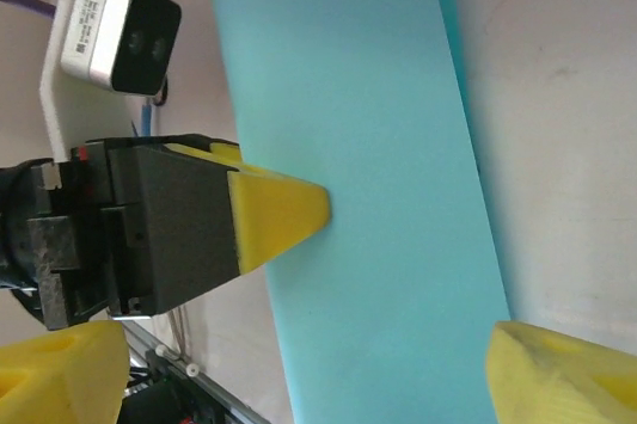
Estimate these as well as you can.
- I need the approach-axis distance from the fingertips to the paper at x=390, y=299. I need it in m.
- Approximately 0.068 m.
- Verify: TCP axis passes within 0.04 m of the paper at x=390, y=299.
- No.
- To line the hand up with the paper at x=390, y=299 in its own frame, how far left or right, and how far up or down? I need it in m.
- Right by 0.031 m; down by 0.048 m.
